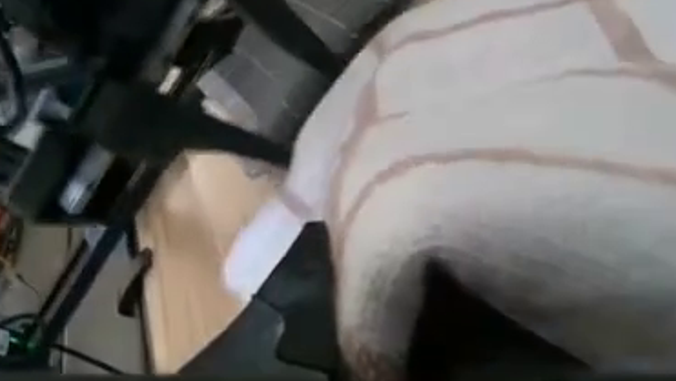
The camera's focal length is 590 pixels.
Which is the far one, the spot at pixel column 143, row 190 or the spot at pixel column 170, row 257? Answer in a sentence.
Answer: Between the spot at pixel column 143, row 190 and the spot at pixel column 170, row 257, the object deeper in the scene is the spot at pixel column 143, row 190.
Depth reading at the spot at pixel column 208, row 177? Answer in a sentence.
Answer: The spot at pixel column 208, row 177 is at a depth of 49.3 centimeters.
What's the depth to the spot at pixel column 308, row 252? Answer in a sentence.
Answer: Looking through the camera, the spot at pixel column 308, row 252 is about 8.7 centimeters away.
